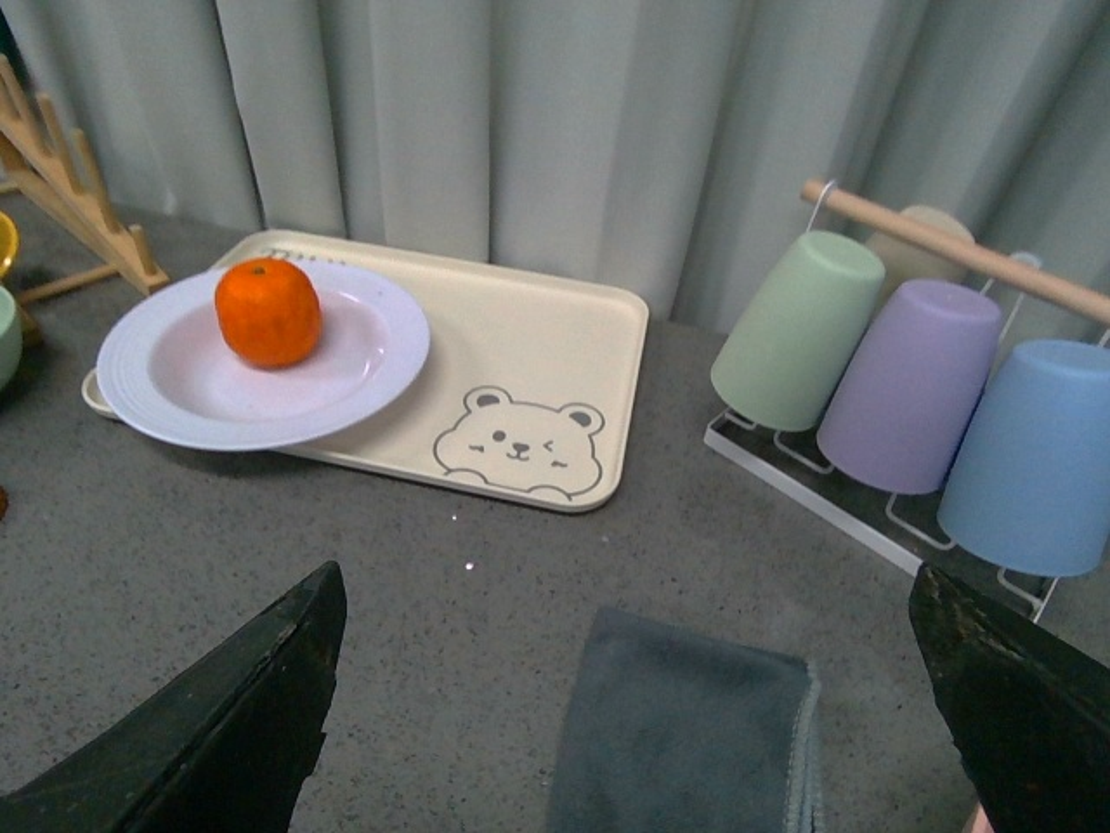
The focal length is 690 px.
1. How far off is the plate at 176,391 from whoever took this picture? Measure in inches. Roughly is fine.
19 inches
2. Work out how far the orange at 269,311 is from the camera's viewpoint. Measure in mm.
479 millimetres
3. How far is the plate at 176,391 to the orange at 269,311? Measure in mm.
85 millimetres
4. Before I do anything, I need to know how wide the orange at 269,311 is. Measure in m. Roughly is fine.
0.07 metres
